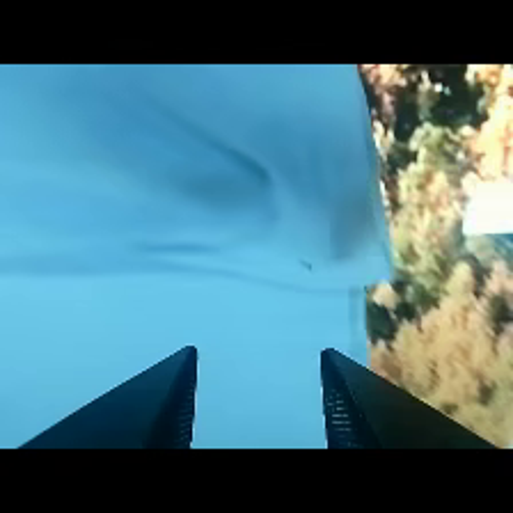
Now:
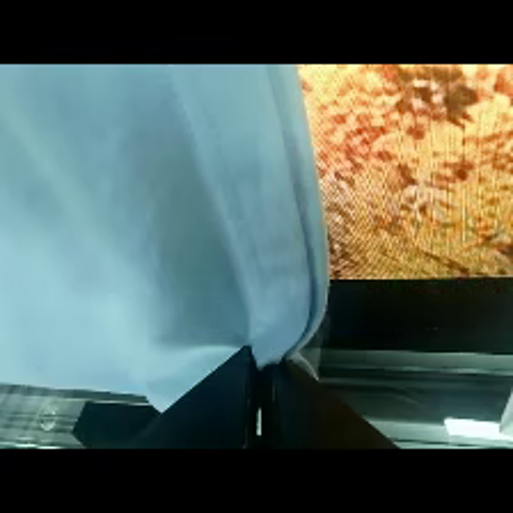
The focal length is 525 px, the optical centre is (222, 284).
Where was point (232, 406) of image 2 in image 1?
on the gripper
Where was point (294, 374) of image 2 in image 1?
on the gripper
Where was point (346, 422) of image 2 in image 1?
on the gripper
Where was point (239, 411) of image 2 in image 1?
on the gripper
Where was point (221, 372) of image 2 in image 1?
on the gripper
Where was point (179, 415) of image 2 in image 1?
on the gripper
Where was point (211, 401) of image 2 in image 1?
on the gripper
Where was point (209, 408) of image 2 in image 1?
on the gripper
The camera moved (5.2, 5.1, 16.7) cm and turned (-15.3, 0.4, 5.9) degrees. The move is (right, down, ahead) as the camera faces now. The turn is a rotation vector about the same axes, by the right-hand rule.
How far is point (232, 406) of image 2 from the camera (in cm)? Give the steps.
Same point in image 1: it moves with the camera, so can't triangulate
Depth ≈ 12.0 cm
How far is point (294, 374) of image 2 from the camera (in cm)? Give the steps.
Same point in image 1: it moves with the camera, so can't triangulate
Depth ≈ 14.0 cm
